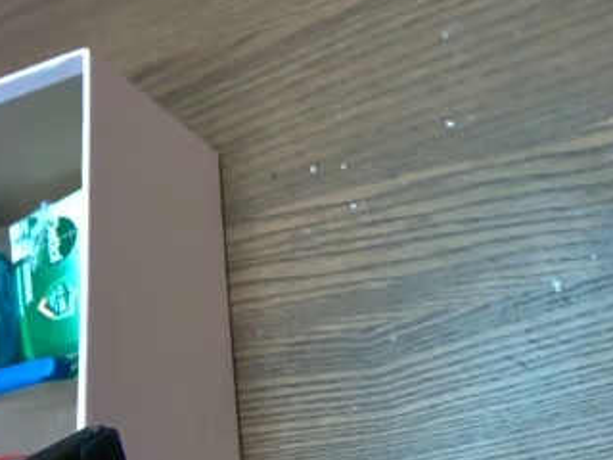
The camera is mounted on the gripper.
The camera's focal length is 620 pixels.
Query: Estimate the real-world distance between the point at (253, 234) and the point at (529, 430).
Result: 6.7 inches
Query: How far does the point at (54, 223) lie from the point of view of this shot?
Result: 13.9 inches
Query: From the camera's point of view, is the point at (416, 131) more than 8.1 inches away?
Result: Yes
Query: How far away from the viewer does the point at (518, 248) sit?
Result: 10.8 inches
